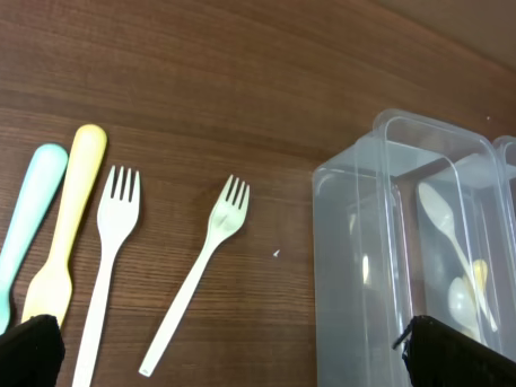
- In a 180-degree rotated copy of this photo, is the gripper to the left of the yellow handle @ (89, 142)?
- yes
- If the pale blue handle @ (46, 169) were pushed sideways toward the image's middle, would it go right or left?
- right
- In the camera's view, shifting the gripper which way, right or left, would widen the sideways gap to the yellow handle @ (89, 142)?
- right
